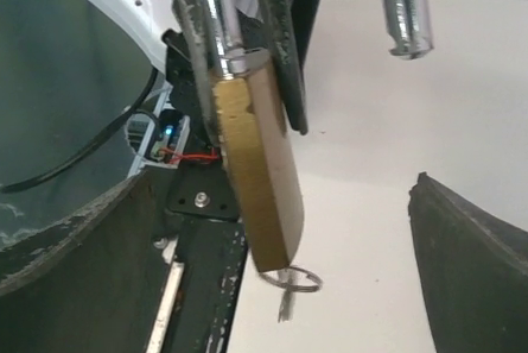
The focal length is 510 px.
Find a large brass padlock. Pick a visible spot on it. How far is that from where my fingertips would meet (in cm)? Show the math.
Where the fingertips would meet: pixel (282, 187), depth ≈ 14.9 cm
Large brass padlock: pixel (260, 166), depth ≈ 12.5 cm
Ahead = object depth - fingertip depth = 12.5 - 14.9 = -2.4 cm
Right of the fingertips ≈ -0.5 cm
Down from the fingertips ≈ -0.8 cm
Total distance = √(ahead² + right² + down²) = √((-2.4)² + (-0.5)² + (-0.8)²) = 2.6 cm
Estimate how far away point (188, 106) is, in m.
0.435
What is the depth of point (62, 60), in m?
0.602
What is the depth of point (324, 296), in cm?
43.0
